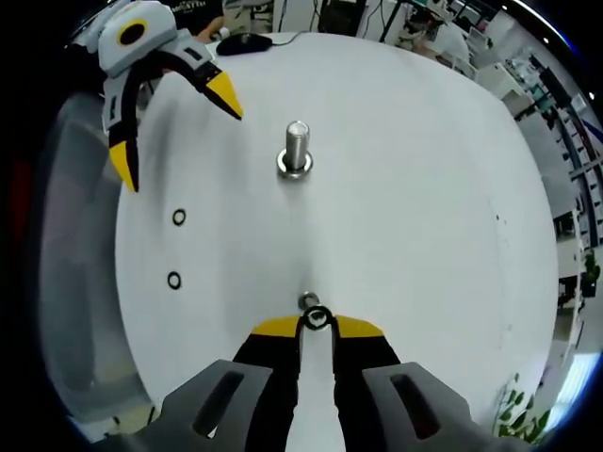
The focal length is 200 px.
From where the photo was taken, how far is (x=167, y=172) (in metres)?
0.188

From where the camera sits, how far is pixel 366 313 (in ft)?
0.592

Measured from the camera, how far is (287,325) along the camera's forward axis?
0.307ft

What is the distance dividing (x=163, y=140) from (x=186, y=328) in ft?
0.772

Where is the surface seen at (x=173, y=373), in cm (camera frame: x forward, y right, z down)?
(14.2, -15.4, 16.3)

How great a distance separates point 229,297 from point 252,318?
0.030 metres

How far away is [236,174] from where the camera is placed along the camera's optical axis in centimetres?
19.6

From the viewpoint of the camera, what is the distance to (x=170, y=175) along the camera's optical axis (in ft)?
0.618

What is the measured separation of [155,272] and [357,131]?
28.9 centimetres

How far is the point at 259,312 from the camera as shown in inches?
6.74

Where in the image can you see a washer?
(309, 315)

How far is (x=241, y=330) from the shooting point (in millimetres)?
165

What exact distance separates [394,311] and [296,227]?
5.29 inches

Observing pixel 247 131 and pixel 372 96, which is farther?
pixel 372 96

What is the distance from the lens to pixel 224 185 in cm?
19.3

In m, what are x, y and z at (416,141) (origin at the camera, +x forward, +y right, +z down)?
(0.235, 0.154, -0.126)

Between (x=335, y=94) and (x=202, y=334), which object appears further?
(x=335, y=94)

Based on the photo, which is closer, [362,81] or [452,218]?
[452,218]
